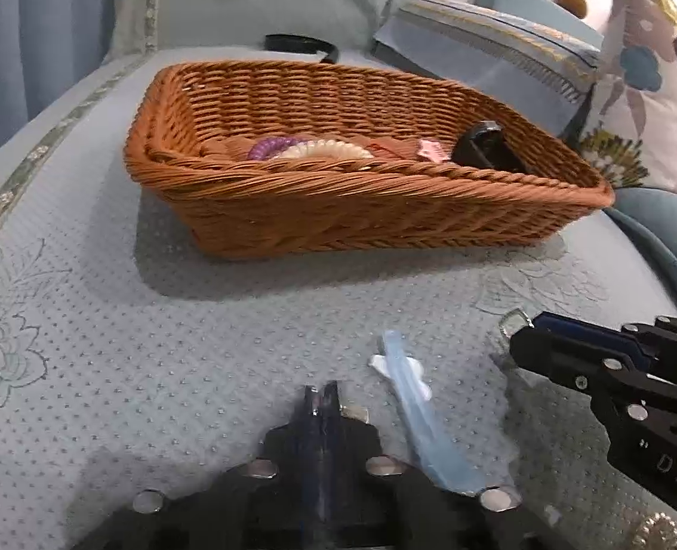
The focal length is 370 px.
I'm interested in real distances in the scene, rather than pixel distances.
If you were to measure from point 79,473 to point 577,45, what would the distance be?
753 millimetres

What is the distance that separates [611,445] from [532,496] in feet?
0.145

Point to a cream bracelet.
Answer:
(323, 150)

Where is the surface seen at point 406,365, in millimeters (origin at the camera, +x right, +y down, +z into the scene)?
(27, 35, 140)

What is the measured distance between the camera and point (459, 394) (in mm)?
138

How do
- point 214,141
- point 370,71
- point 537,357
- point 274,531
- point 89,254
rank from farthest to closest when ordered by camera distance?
point 370,71 → point 214,141 → point 89,254 → point 537,357 → point 274,531

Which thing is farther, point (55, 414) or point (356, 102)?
point (356, 102)

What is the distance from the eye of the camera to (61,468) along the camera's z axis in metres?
0.086

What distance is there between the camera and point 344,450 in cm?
8.8

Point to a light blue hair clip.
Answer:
[419, 411]

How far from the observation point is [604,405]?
0.292 ft

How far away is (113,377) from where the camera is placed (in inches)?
4.59

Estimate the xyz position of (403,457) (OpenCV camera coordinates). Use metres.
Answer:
(0.023, 0.063, 0.115)

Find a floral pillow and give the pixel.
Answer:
[670,89]

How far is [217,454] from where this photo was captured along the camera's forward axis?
0.345 feet

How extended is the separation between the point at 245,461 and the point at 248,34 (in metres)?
1.027

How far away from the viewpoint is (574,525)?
0.097 m

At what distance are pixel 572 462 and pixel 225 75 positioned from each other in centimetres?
31.4

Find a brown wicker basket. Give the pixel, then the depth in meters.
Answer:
(353, 221), 0.160 meters

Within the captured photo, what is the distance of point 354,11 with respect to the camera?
855 millimetres

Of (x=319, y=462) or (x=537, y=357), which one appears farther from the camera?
(x=537, y=357)
